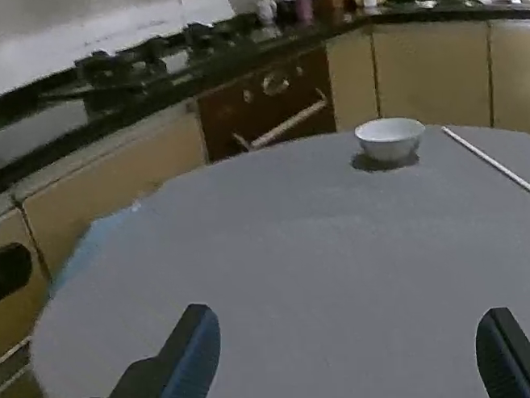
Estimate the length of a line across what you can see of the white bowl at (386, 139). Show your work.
Actual size ≈ 10.1 cm
Edges: (358, 140), (419, 140)
Apparent size = 419 − 358 = 61 px
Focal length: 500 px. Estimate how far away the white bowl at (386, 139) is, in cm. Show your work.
Distance from the camera = focal length × actual size ÷ apparent size = 500 × 10.1 ÷ 61 = 82.8 cm
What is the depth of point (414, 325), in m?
0.470
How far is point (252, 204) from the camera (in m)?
0.766
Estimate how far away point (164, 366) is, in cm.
9.3
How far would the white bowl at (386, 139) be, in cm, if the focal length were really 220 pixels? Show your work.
Distance from the camera = focal length × actual size ÷ apparent size = 220 × 10.1 ÷ 61 = 36.4 cm
